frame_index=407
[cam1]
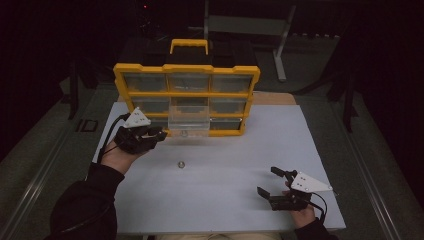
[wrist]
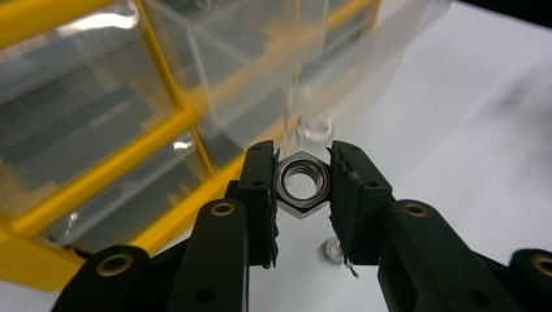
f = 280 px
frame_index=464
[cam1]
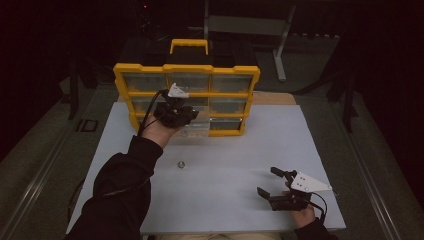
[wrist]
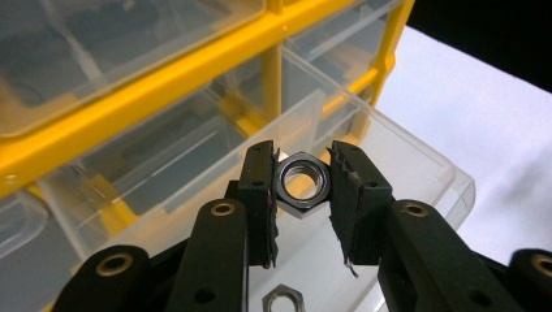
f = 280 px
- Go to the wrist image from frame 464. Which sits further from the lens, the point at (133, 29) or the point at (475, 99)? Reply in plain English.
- It would be the point at (475, 99).
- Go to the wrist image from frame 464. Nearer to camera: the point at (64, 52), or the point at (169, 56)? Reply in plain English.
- the point at (64, 52)
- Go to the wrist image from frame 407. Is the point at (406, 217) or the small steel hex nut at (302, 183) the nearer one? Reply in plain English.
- the point at (406, 217)
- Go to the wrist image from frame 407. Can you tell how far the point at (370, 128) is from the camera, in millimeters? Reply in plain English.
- Roughly 341 millimeters.
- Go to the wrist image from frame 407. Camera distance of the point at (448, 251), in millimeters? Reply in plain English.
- I'd estimate 58 millimeters.
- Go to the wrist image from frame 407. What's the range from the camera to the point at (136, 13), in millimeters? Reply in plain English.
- It's 139 millimeters away.
